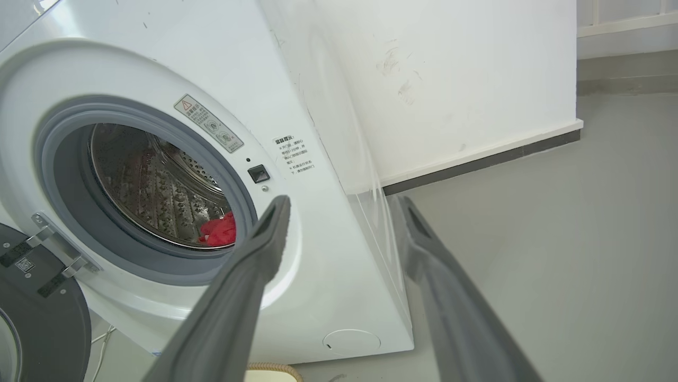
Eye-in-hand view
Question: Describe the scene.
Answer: A white front-loading appliance with a metal drum stands with its round door open, and a piece of red fabric lies inside. Two dark gripper fingers reach in from the bottom of the view. A white wall with a dark baseboard and a plain grey floor are to the right.

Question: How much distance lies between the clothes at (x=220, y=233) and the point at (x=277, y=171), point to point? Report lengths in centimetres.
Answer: 33.5

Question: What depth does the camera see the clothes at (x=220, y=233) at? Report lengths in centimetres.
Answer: 58.3

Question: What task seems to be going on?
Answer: The gripper seems to be loading or unloading laundry at a washing machine.

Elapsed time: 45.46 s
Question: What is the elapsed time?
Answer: 45.46 s

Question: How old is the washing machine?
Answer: The photo can't show how old the machine is.

